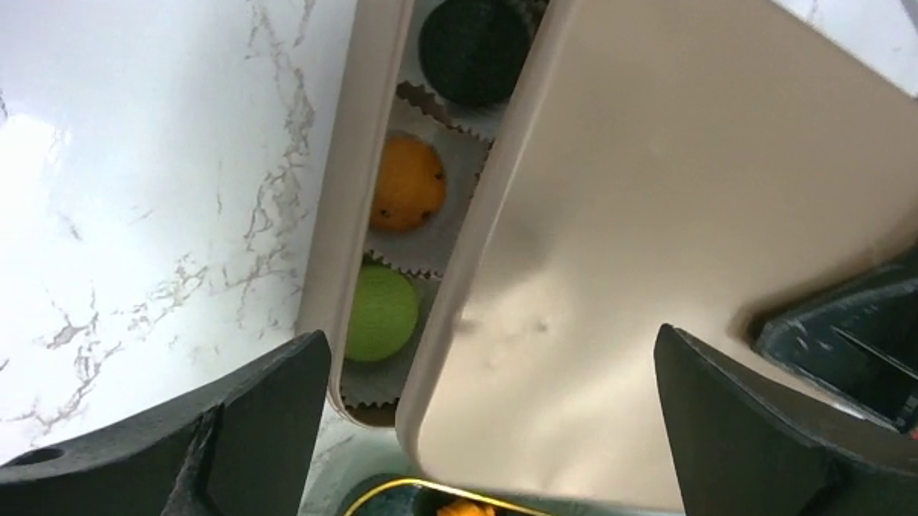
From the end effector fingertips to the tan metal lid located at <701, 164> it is 96 mm.
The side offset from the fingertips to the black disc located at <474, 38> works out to 7 mm left.
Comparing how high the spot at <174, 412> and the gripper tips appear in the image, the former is lower.
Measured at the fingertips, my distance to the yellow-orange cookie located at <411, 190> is 131 mm.
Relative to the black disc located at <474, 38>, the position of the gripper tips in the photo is lower.
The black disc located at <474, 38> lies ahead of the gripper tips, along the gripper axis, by 162 mm.
